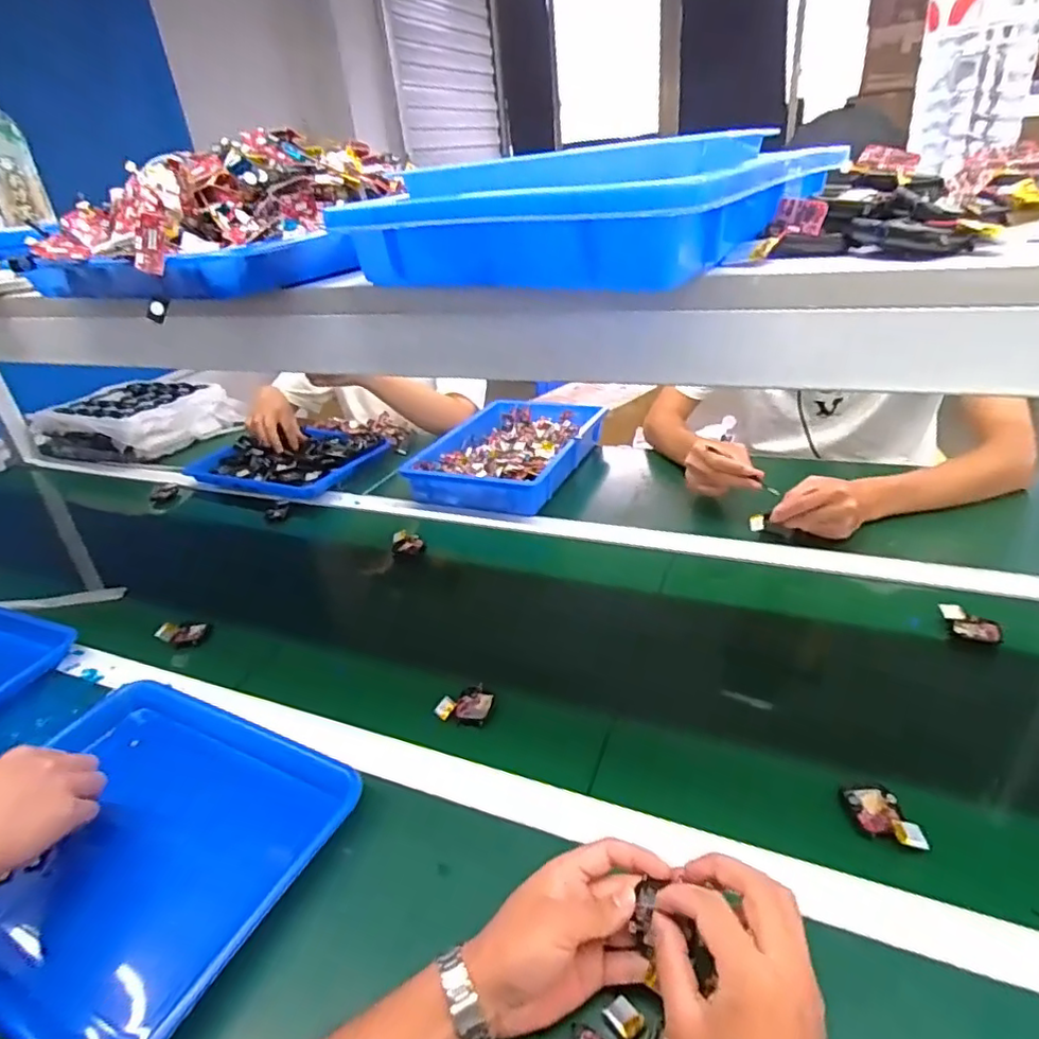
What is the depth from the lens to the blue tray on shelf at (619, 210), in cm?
33.4
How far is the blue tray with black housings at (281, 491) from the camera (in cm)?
119.9
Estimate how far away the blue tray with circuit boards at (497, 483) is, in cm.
109.5
